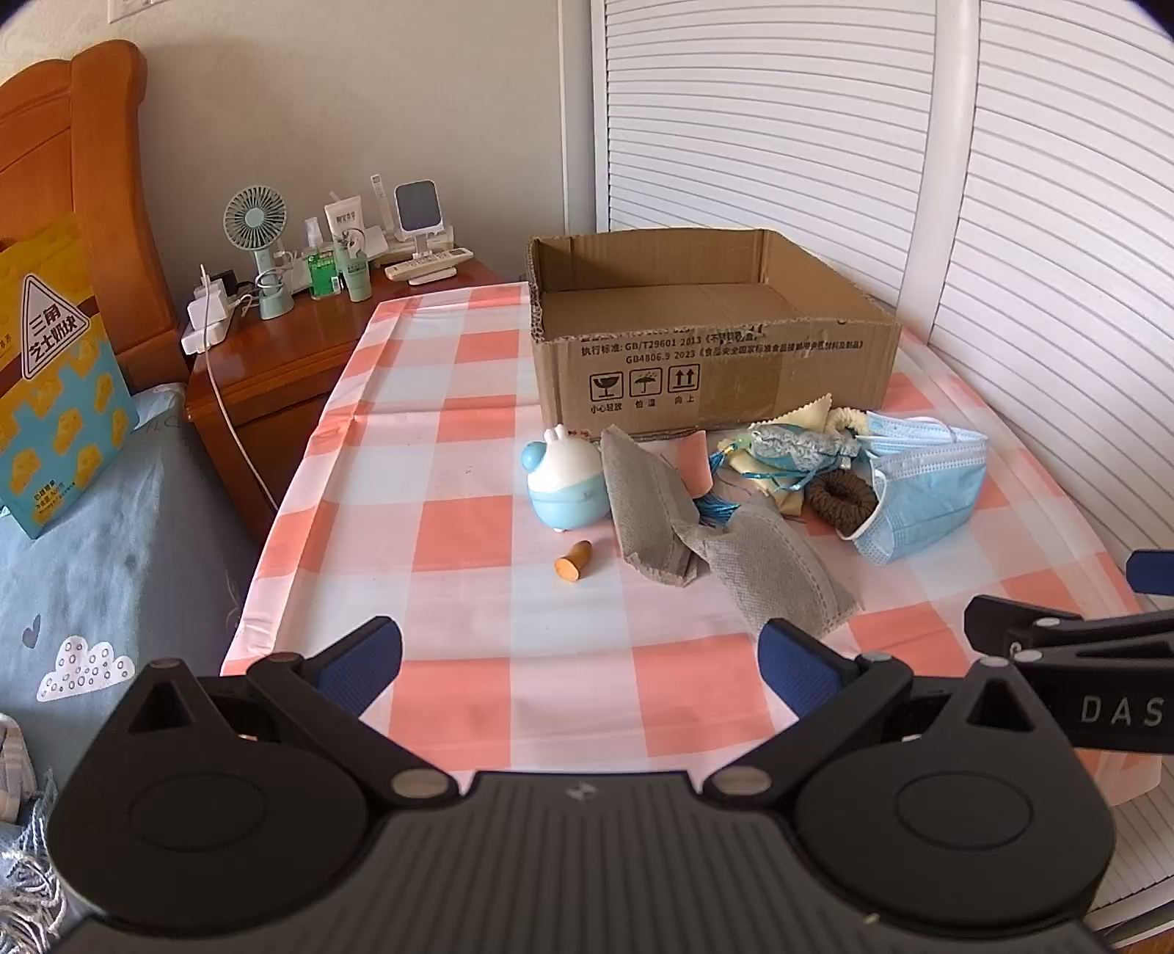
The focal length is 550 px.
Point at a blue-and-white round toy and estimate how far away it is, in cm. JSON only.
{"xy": [564, 465], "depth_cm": 27.7}
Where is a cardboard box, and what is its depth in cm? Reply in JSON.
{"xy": [625, 356], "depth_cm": 31.3}
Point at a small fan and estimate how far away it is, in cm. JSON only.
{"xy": [254, 216], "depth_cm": 63.2}
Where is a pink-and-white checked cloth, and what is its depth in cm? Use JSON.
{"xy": [405, 518], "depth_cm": 31.3}
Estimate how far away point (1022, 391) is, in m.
0.409
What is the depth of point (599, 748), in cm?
20.7
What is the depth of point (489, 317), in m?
0.515
